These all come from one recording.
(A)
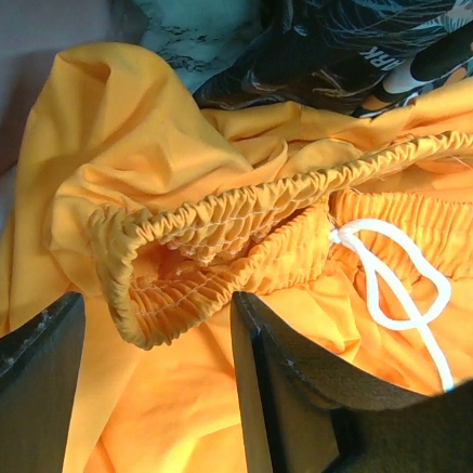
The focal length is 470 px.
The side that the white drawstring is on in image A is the right.
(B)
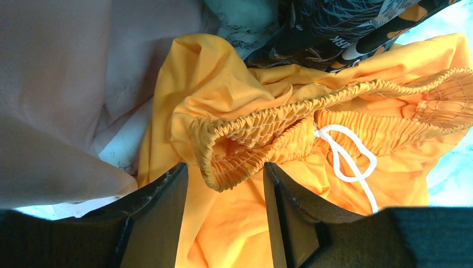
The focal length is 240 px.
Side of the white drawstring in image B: right.
